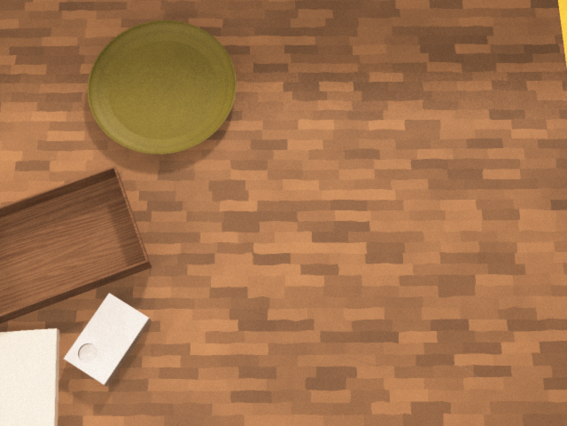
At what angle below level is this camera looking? 71 degrees
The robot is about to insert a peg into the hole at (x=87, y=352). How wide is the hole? 1.5 centimetres
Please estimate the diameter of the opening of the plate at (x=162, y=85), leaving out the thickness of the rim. 12.9 centimetres
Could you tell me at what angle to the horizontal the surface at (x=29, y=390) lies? 0 degrees
